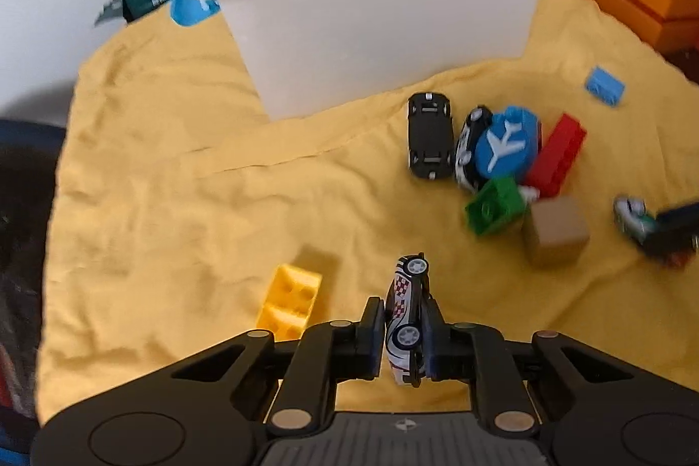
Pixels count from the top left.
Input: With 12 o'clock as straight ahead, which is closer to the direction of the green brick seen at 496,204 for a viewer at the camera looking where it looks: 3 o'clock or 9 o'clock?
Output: 3 o'clock
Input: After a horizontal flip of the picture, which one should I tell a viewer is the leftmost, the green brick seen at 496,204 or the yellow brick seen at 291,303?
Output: the green brick
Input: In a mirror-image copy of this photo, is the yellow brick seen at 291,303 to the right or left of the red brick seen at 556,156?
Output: right
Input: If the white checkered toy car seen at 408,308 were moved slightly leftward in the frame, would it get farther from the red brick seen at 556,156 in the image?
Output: yes
